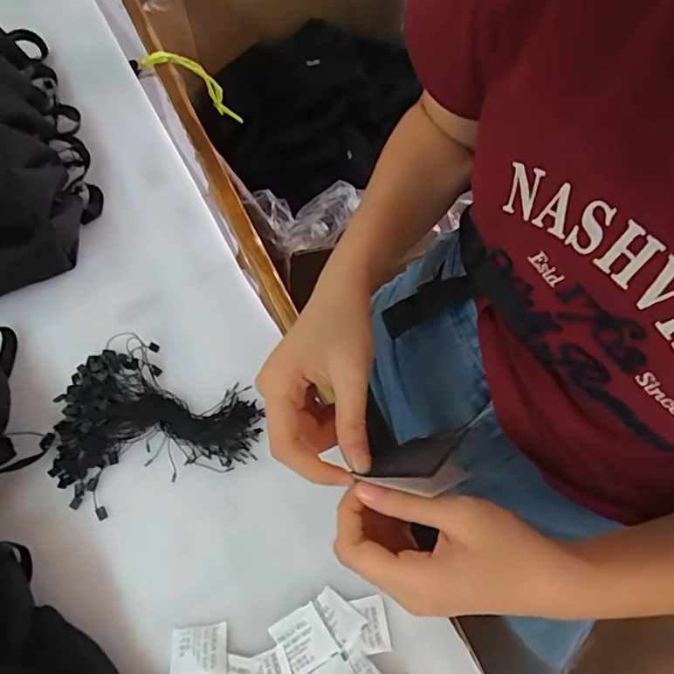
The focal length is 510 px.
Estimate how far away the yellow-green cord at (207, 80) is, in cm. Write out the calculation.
Edge pixels: (134, 64), (243, 120)
True size ≈ 15.5 cm
Apparent size = √((243 − 134)² + (120 − 64)²) = 123 px
Distance from the camera = focal length × true size / apparent size = 510 × 15.5 / 123 = 64.3 cm
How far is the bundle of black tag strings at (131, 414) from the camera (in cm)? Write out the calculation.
Edge pixels: (39, 444), (244, 391)
True size ≈ 18.2 cm
Apparent size = √((244 − 39)² + (444 − 391)²) = 212 px
Distance from the camera = focal length × true size / apparent size = 510 × 18.2 / 212 = 43.8 cm
